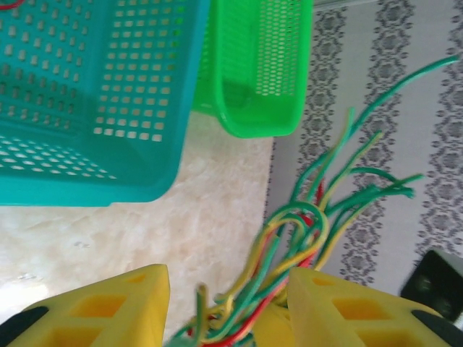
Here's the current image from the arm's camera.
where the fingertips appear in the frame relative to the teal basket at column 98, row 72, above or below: Below
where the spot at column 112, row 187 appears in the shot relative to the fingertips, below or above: Above
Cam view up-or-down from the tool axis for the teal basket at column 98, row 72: Up
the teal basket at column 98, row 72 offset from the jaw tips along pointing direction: 219 millimeters
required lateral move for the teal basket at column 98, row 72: Left
